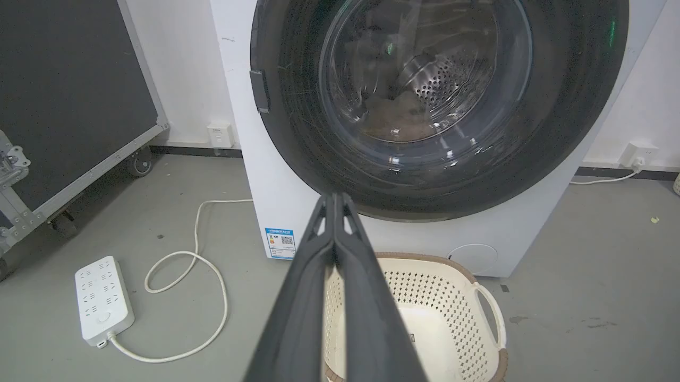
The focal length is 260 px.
Looking through the camera, the surface at column 617, row 161 is about 98.3 centimetres away.
Depth-wise, of the surface at column 158, row 95 and the surface at column 558, row 118, the nearer is the surface at column 558, row 118.
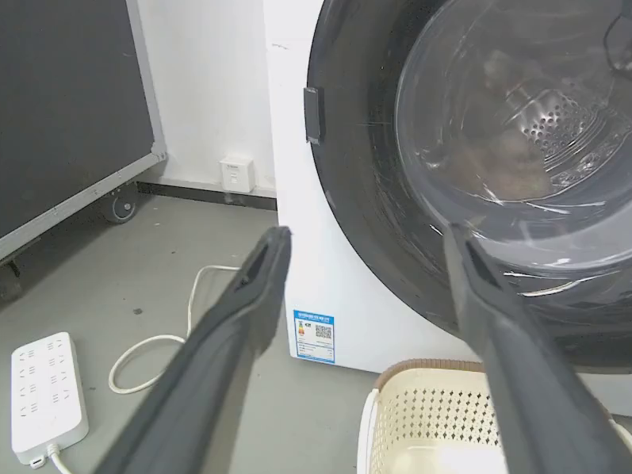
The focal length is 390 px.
Looking through the camera, the surface at column 250, row 217 is about 122.2 centimetres away.
Depth-wise, of the surface at column 554, row 137 and the surface at column 25, row 131, the nearer is the surface at column 554, row 137.
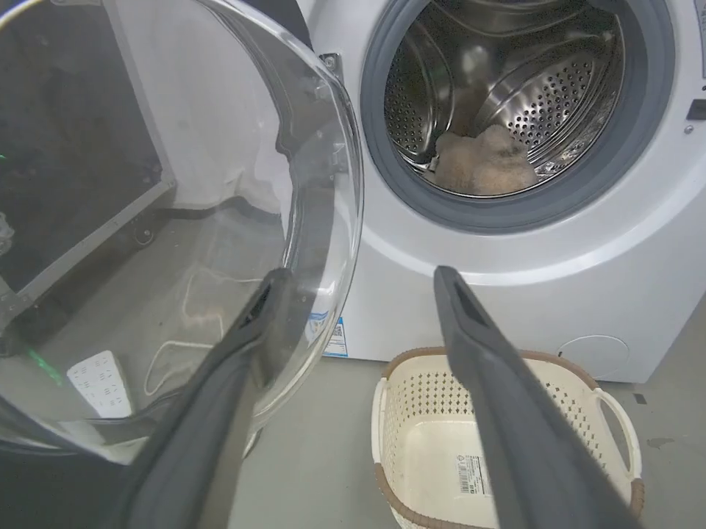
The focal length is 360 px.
Looking through the camera, the surface at column 528, row 26 is about 62.5 centimetres away.
Depth-wise, of the surface at column 622, row 144 and the surface at column 553, row 73, the nearer is the surface at column 622, row 144.
